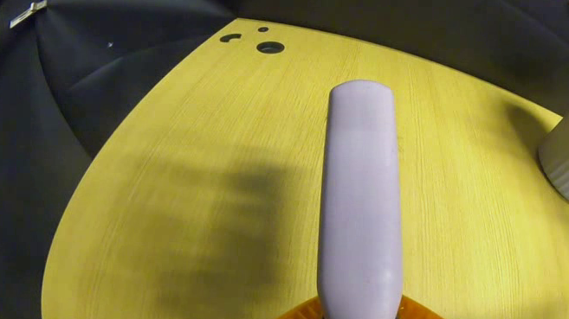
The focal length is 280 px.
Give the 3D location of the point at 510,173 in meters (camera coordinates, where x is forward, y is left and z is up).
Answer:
(0.335, -0.357, -0.022)

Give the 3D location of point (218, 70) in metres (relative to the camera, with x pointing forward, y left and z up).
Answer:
(0.458, 0.123, 0.174)

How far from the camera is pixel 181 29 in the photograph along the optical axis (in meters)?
0.58

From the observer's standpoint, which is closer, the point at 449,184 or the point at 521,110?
the point at 449,184

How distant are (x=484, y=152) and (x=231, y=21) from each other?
64.7 centimetres

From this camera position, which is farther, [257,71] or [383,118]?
[257,71]

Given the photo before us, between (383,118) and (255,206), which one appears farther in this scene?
(255,206)

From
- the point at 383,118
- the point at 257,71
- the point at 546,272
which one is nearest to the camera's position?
the point at 383,118

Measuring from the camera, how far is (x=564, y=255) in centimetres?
22.9

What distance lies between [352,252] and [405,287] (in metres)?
0.20

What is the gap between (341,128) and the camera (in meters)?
0.13

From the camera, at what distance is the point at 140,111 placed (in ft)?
1.26

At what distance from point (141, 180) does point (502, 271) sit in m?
0.46

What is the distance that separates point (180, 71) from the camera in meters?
0.45

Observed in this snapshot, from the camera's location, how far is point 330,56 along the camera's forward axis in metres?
0.50

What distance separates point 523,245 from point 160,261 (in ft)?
1.46

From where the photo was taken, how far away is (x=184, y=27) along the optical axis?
1.888 feet

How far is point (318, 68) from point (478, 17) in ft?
1.15

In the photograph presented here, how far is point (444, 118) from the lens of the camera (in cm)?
41.0

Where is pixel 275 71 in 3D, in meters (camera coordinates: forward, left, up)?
(0.460, 0.022, 0.172)

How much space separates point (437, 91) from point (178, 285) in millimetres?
544

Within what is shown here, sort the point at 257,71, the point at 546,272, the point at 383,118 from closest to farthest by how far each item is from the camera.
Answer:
the point at 383,118, the point at 546,272, the point at 257,71

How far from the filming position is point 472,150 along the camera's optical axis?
1.190 ft
